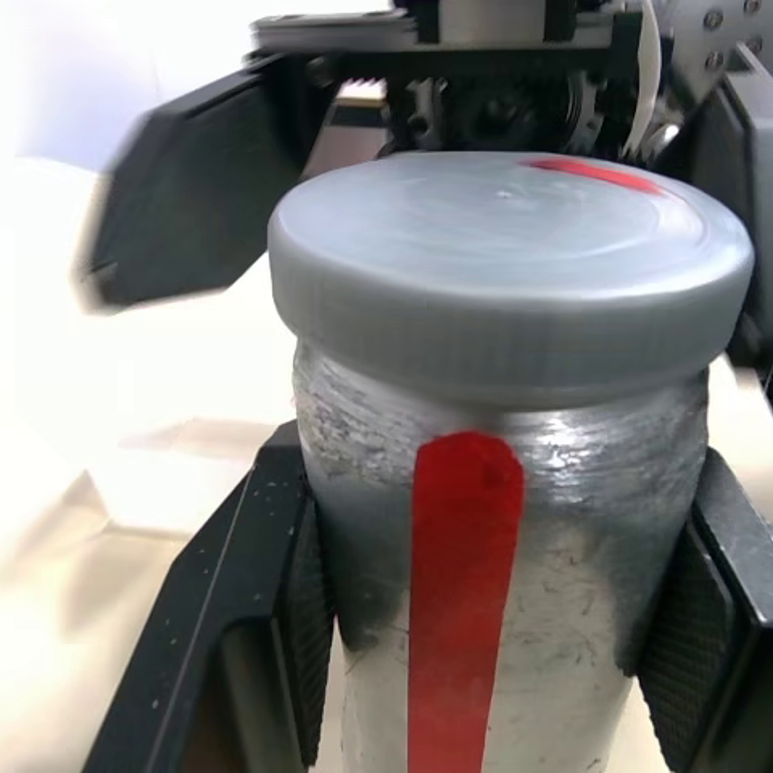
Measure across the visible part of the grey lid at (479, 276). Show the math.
Physical size ≈ 4.6 cm
Opposite edges: (272, 276), (749, 276)
Apparent size = 749 − 272 = 477 px
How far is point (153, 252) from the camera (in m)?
0.083
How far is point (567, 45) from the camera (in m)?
0.108
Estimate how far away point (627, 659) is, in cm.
7.4
